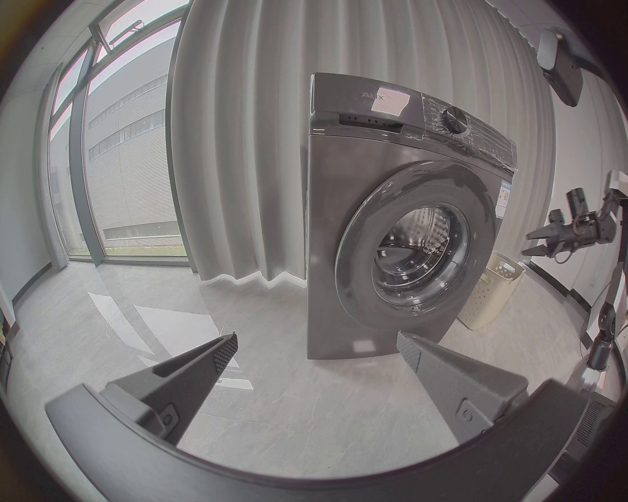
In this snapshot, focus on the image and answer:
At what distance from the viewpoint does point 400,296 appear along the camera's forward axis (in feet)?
1.550

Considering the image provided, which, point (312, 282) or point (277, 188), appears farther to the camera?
point (277, 188)

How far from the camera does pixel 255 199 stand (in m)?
0.789

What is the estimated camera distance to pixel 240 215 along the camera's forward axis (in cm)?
86.1

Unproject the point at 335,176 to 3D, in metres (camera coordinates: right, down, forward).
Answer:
(0.040, -0.135, 0.295)

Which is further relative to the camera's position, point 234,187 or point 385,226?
point 234,187

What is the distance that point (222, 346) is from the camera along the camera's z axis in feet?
0.273

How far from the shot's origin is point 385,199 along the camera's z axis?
290 mm

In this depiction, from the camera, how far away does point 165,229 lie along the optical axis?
1056mm

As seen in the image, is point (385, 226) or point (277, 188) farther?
point (277, 188)

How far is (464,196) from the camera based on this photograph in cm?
31.4

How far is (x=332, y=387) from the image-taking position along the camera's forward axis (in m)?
0.491

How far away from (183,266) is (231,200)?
802 mm

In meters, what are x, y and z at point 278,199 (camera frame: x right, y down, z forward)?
(-0.179, -0.258, 0.837)

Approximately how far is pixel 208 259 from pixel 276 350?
2.234ft

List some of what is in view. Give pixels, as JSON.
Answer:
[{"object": "large window", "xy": [117, 144]}]

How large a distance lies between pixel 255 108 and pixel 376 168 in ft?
2.202

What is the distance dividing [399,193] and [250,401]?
0.729 meters
